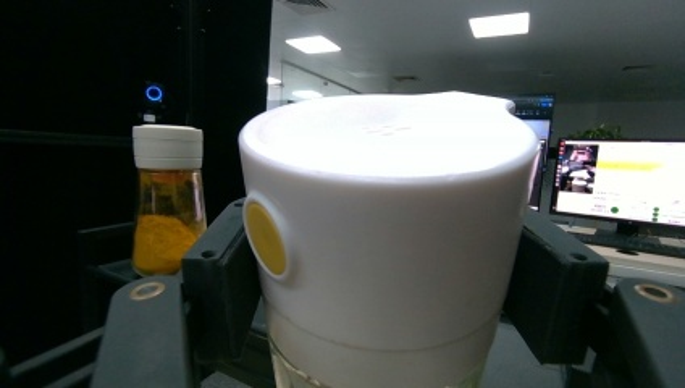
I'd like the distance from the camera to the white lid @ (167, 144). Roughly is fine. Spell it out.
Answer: twenty-six centimetres
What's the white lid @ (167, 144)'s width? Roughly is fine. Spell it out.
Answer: three centimetres
